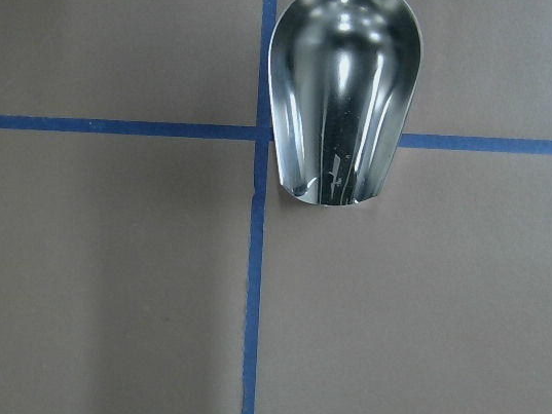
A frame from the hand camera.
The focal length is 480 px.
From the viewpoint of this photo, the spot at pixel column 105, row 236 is 13.7 inches away.
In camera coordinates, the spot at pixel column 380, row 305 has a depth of 13.7 inches.
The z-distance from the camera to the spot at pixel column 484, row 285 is 13.6 inches.
